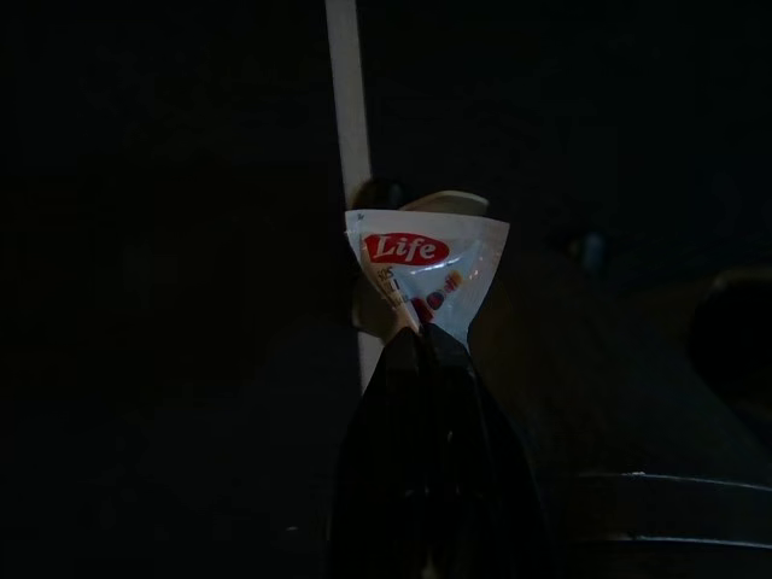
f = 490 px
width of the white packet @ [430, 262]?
About 36mm.
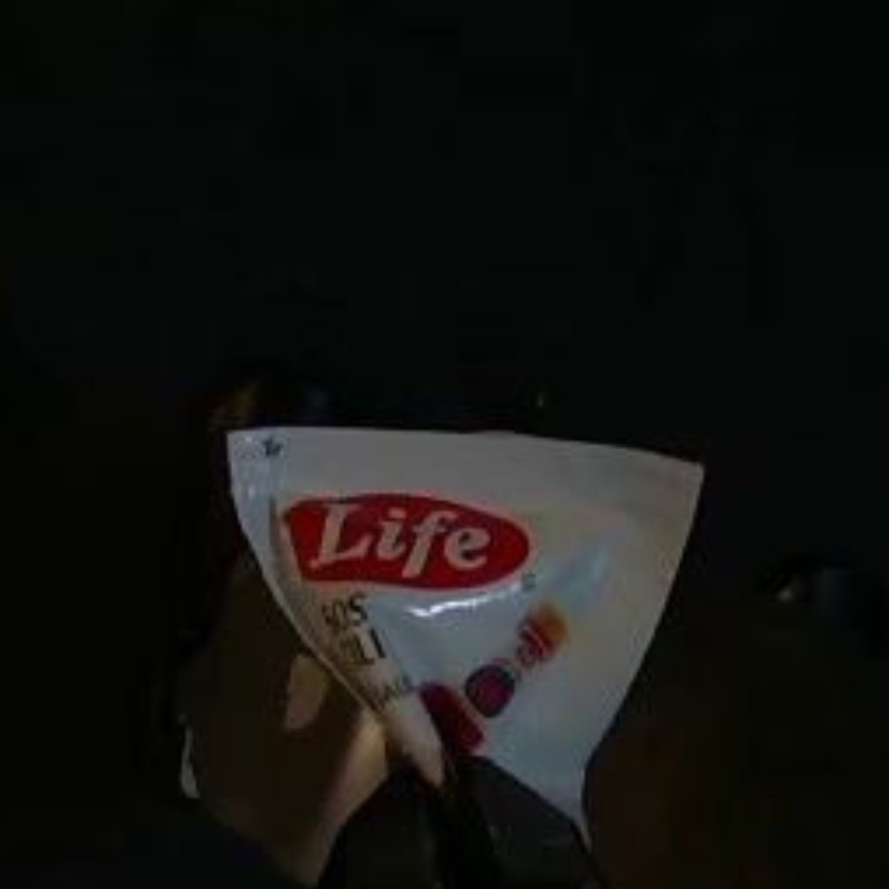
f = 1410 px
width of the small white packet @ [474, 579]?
About 38mm.
